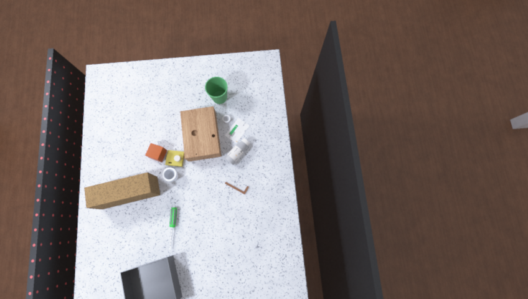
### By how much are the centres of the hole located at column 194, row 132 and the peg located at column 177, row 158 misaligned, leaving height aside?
4.3 in

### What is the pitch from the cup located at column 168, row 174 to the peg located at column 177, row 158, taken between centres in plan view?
2.5 in

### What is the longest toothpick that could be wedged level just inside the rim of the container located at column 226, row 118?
0.8 in

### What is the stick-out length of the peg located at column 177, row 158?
0.5 in

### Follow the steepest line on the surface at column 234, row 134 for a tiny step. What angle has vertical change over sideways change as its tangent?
0°

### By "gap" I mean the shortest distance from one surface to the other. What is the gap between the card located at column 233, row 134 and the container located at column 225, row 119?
0.6 in

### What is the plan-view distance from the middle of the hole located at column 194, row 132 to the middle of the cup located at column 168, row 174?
6.7 in

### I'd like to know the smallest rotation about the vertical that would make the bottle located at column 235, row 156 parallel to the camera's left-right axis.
50°

